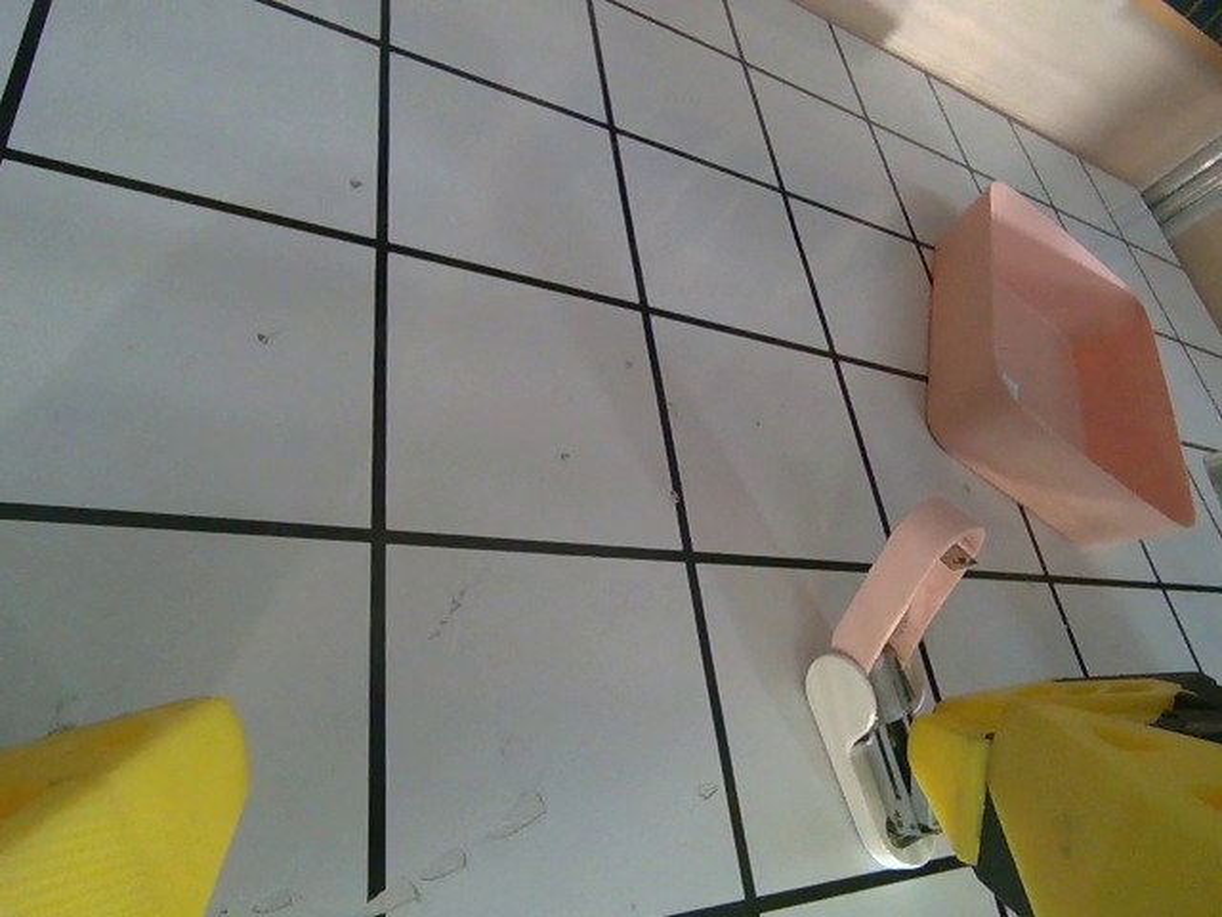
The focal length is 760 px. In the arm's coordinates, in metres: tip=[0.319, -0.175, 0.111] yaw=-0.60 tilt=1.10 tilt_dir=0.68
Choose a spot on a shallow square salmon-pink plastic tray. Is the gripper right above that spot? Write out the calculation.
Shallow square salmon-pink plastic tray: pixel (1051, 400)
Where the gripper would land: (391, 825)
Error right in the picture ~ 0.328 m
Error up in the picture ~ 0.231 m
Picture right, in the arm's axes = (cos(yaw), sin(yaw)) = (cos(-0.60), sin(-0.60)) = (0.825, -0.565)
Picture up, in the arm's axes = (-sin(yaw), cos(yaw)) = (0.565, 0.825)
Move = error right * picture right + error up * picture up = 0.328 * (0.825, -0.565) + 0.231 * (0.565, 0.825) = (0.401, 0.005) m
Target = tip + move = (0.319, -0.175) + (0.401, 0.005) = (0.720, -0.170) m
Distance to move = sqrt(0.401**2 + 0.005**2) = 0.401 m
Lined up (within 0.02 m)? 0.401 >= 0.02, so no
